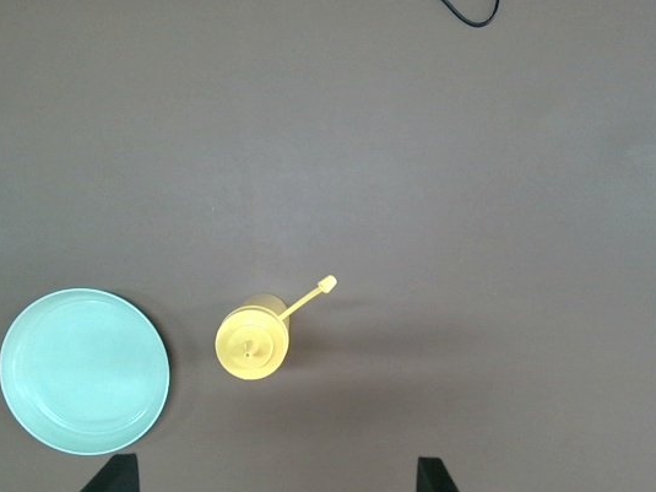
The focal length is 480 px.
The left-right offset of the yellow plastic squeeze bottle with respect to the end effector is 3.8 centimeters left.
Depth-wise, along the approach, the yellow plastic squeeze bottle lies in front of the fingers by 23.5 centimeters.
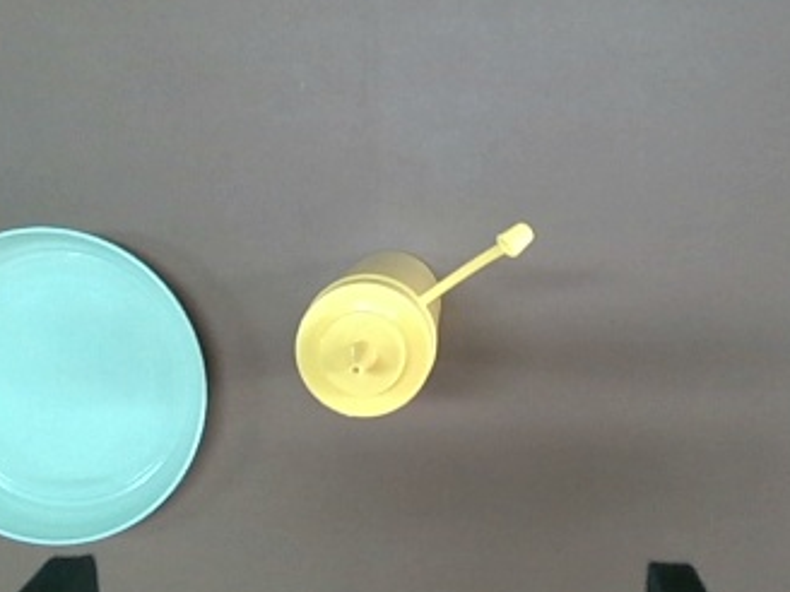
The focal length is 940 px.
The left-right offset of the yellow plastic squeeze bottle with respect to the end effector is 1.8 centimeters left.
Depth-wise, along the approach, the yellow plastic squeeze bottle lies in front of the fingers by 24.5 centimeters.
